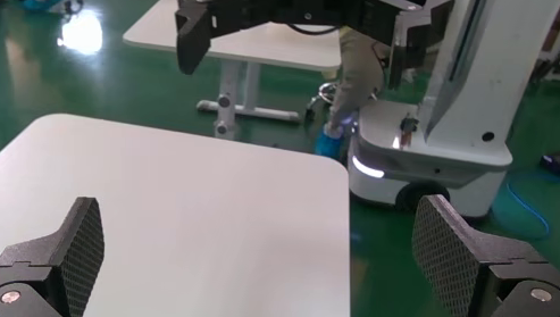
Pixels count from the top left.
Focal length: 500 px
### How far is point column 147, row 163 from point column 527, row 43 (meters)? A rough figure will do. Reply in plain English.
1.4 metres or so.

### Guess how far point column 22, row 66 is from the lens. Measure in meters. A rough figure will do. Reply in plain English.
2.7 metres.

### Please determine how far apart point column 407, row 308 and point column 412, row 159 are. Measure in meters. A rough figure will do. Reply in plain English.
Around 0.6 metres, point to point.

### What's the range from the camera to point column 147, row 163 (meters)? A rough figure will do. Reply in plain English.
Somewhere near 0.8 metres.

